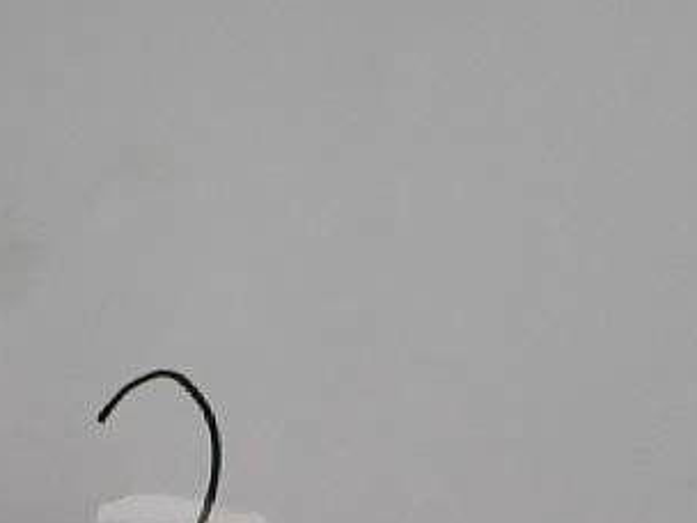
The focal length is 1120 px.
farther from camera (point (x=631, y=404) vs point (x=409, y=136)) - Point (x=409, y=136)
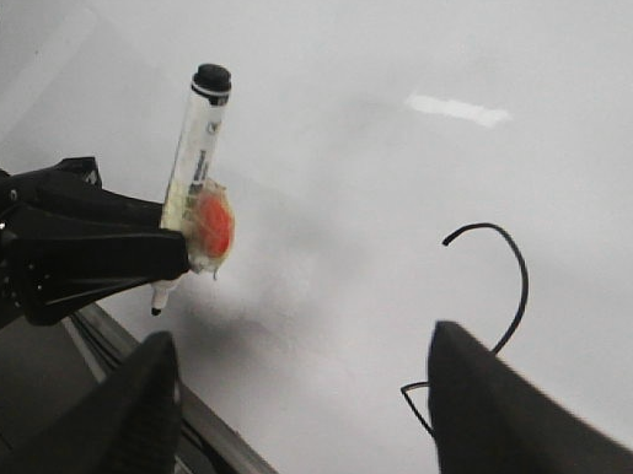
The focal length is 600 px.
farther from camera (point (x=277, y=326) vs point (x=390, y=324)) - Point (x=277, y=326)
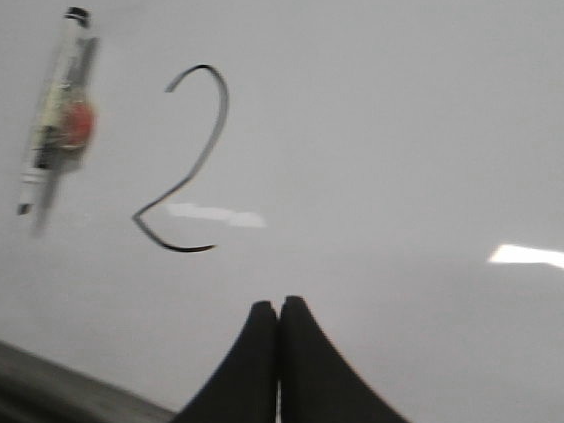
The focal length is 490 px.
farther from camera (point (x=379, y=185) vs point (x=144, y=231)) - Point (x=144, y=231)
